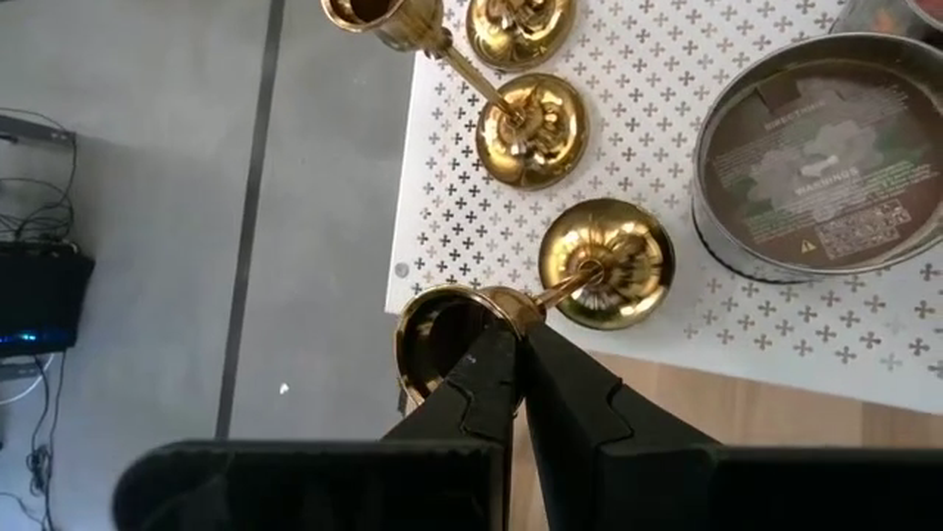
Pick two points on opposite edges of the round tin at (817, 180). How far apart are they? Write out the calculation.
Real size ≈ 7.7 cm
Opposite edges: (817, 39), (817, 276)
Size in pixels = 276 - 39 = 237 px
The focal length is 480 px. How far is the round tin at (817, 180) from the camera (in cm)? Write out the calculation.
Distance = focal length × real size / size in pixels = 480 × 7.7 / 237 = 15.6 cm
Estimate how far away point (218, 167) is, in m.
1.895
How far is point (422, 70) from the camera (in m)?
0.308
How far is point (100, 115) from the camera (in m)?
2.246
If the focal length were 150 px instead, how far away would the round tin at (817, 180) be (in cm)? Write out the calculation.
Distance = focal length × real size / size in pixels = 150 × 7.7 / 237 = 4.9 cm
